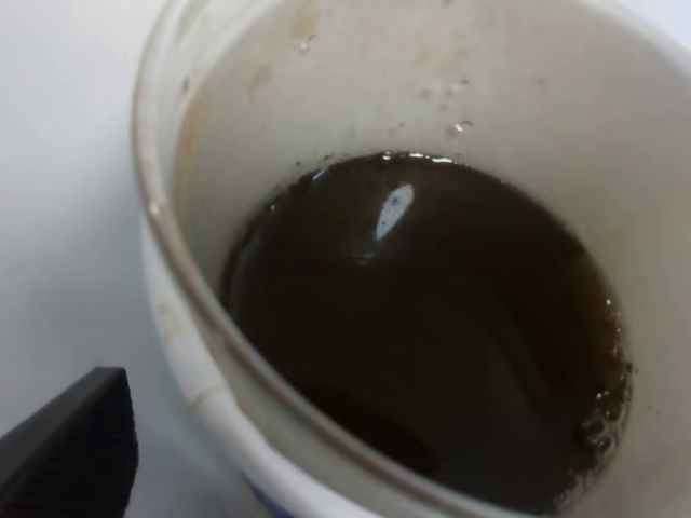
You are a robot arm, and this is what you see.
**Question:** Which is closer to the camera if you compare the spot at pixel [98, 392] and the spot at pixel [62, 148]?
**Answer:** The spot at pixel [98, 392]

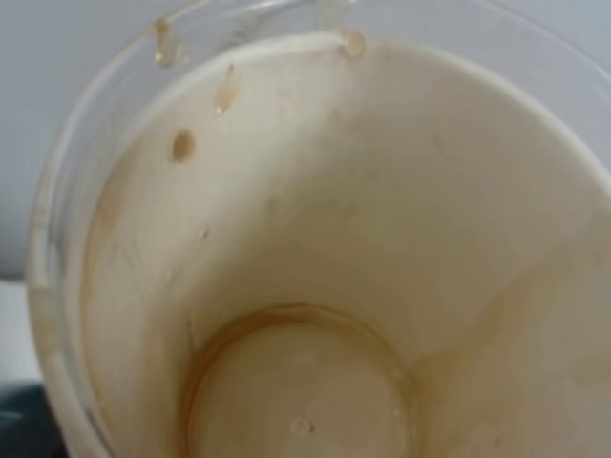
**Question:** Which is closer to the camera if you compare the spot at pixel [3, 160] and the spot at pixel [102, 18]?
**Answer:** The spot at pixel [102, 18]

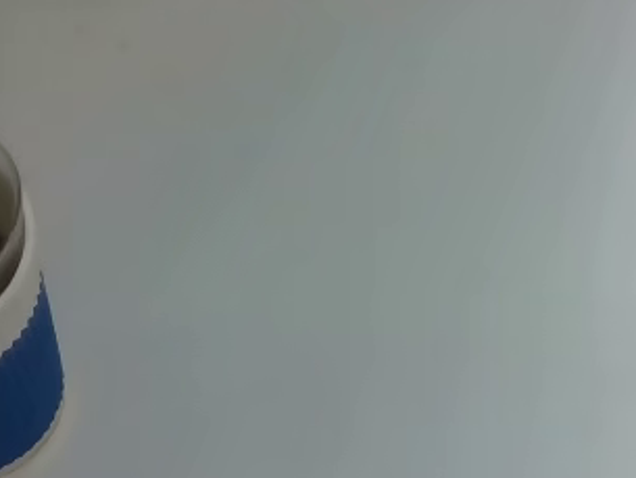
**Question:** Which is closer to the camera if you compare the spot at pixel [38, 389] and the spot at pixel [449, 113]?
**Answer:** The spot at pixel [38, 389]

